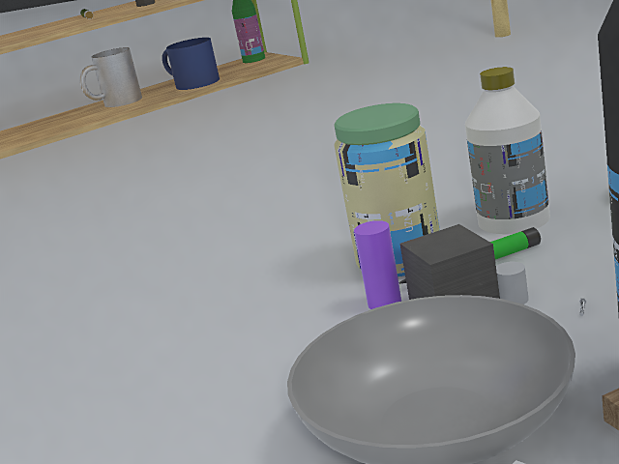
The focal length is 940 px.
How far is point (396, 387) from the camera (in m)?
0.664
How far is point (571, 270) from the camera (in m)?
0.790
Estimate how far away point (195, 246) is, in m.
1.003
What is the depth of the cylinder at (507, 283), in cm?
73.9
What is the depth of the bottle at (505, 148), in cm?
86.6
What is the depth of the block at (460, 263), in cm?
77.5
